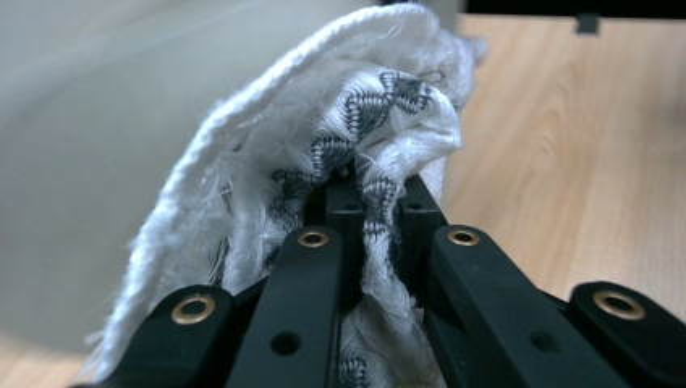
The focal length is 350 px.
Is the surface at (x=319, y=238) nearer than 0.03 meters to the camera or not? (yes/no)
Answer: no
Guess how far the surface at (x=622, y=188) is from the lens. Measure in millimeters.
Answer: It's roughly 223 millimeters from the lens.
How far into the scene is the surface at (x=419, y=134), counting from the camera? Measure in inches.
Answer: Estimated at 3.6 inches.
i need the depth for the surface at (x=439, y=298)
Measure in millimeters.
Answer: It's roughly 76 millimeters from the lens.
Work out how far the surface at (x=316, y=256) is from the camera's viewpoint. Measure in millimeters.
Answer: It's about 71 millimeters away.
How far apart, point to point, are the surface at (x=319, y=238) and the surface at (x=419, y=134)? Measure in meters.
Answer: Best guess: 0.038 meters.
